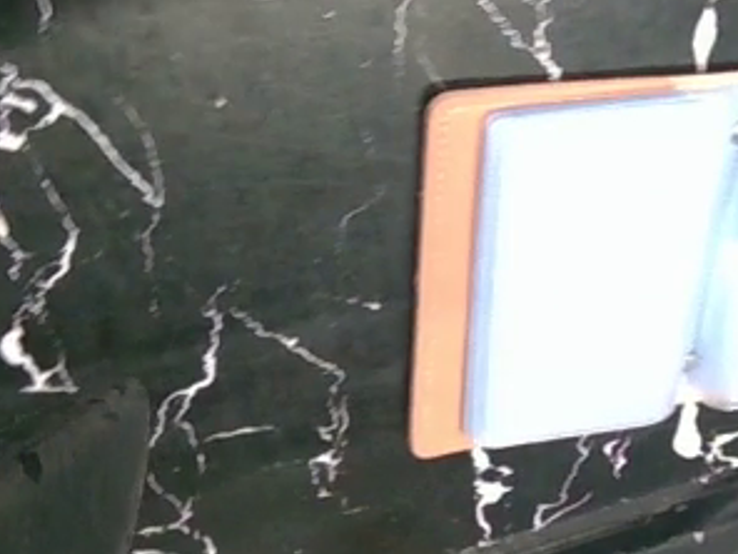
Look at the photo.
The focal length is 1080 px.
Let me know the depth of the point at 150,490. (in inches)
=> 11.1in
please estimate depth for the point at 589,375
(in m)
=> 0.280m
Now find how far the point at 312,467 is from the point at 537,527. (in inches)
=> 3.2in
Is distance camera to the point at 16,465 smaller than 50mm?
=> no
